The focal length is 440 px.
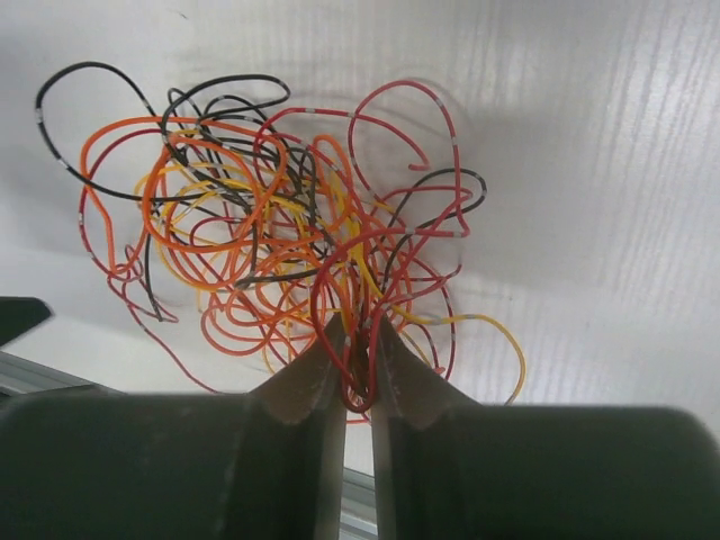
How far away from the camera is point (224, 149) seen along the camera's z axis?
17.0cm

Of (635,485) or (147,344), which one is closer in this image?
(635,485)

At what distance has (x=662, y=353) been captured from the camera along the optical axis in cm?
16.3

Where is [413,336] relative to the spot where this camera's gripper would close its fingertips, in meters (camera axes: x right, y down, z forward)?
(0.024, 0.012, 0.048)

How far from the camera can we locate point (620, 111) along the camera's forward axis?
0.442 ft

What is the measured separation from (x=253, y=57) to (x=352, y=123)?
5.0 centimetres

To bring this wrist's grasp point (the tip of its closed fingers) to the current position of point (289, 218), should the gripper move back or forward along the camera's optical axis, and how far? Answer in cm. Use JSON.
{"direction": "forward", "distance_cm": 3.4}

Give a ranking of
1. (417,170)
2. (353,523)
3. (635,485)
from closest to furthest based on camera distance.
1. (635,485)
2. (417,170)
3. (353,523)

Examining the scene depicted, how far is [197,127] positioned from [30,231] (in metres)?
0.172

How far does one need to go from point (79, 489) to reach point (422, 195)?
153 millimetres

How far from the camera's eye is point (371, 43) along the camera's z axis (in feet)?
0.508

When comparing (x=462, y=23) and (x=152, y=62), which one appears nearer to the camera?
(x=462, y=23)

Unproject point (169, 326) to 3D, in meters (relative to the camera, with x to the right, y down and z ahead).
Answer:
(-0.116, 0.033, 0.258)

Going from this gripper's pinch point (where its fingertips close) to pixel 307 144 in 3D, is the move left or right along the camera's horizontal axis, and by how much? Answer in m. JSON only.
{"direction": "left", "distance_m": 0.021}

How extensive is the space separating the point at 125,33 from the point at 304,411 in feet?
0.673

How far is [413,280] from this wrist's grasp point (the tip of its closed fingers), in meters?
0.043

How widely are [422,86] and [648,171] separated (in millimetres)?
79

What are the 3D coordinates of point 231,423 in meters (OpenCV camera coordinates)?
(-0.010, 0.012, 0.033)

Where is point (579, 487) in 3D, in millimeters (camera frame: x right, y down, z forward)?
(14, 14, 28)

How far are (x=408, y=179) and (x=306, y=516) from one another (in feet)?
0.429

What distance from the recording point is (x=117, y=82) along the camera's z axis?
206mm

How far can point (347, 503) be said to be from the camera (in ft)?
0.872

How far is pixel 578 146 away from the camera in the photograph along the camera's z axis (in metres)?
0.143

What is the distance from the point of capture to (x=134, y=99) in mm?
206

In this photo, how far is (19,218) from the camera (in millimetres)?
270

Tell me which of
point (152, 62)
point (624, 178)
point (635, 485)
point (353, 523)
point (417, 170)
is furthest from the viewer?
point (353, 523)

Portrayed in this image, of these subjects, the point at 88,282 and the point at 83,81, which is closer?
the point at 83,81
